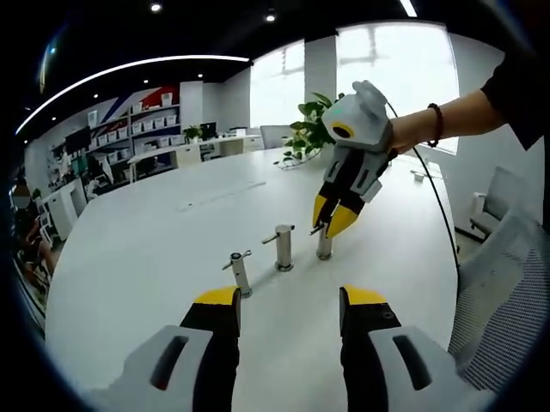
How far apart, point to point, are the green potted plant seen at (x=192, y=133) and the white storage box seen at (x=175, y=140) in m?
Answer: 1.684
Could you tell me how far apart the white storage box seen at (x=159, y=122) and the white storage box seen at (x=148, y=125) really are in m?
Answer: 0.347
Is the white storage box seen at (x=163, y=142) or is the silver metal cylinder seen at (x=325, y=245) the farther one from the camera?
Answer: white storage box
